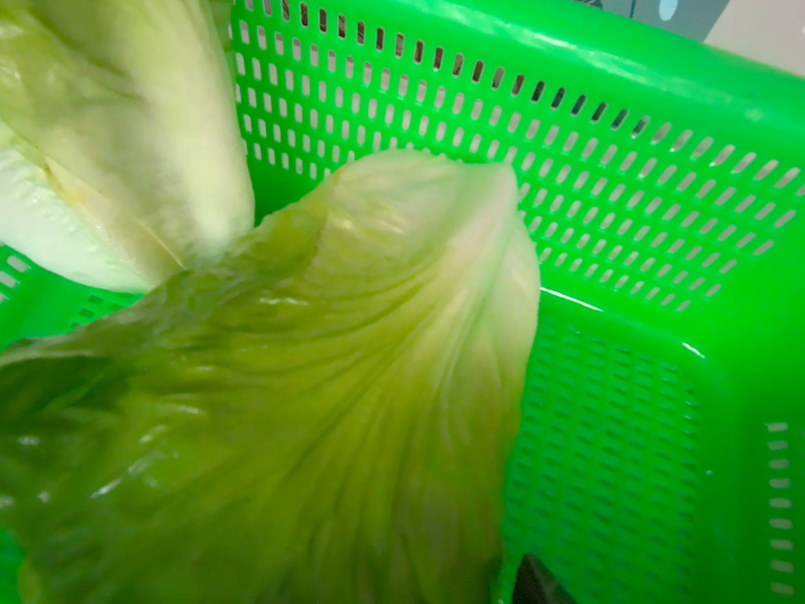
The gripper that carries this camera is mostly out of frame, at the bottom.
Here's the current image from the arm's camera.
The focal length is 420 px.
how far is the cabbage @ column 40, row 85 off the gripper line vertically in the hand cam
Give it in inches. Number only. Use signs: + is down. -3.7
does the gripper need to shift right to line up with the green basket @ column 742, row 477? Yes
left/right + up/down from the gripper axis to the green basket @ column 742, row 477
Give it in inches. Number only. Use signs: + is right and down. (6.1, 1.6)
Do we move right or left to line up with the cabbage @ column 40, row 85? left
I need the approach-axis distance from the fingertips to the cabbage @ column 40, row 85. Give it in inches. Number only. 2.1
